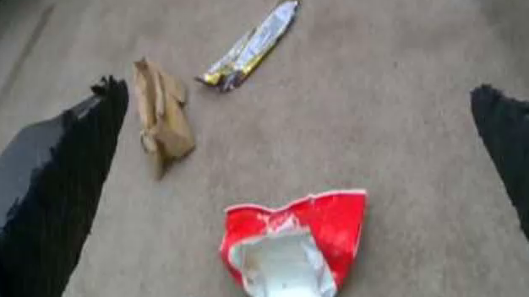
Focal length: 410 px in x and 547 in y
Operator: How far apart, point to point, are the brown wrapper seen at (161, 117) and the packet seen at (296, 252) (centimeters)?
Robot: 29.4 centimeters
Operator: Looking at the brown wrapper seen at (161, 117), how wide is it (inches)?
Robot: 2.7 inches
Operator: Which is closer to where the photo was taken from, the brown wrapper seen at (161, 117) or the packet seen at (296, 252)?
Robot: the packet
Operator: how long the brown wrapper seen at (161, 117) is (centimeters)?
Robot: 15.3 centimeters
